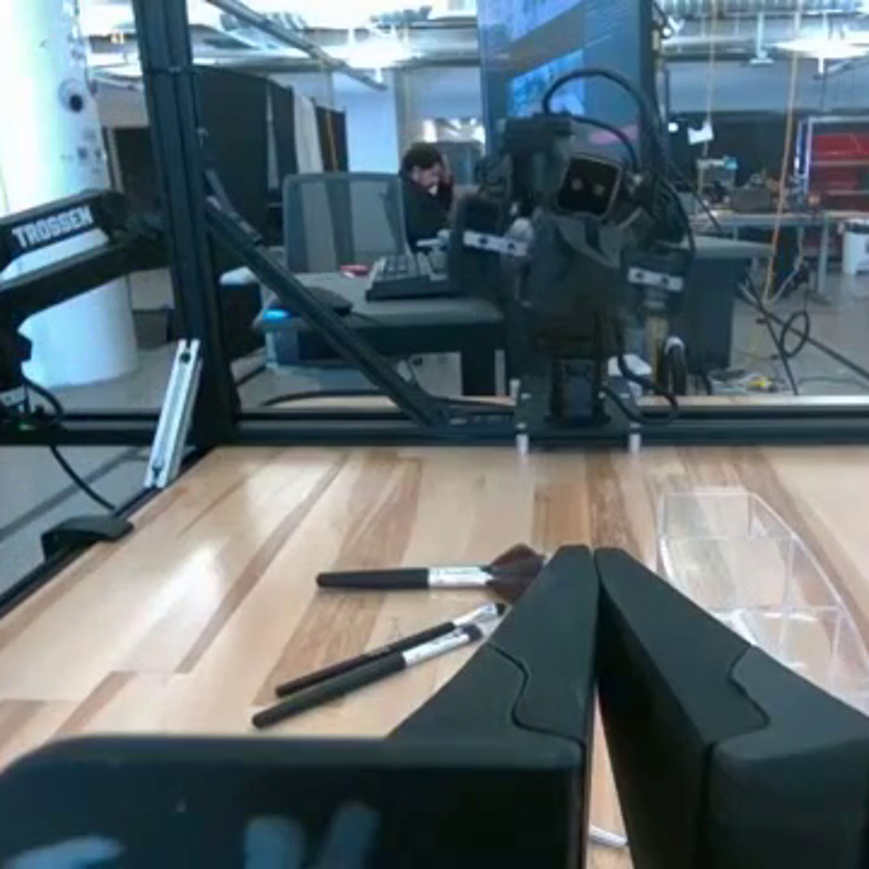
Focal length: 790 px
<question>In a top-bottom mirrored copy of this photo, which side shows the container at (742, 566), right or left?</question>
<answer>right</answer>
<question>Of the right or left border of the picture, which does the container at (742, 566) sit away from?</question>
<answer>left</answer>
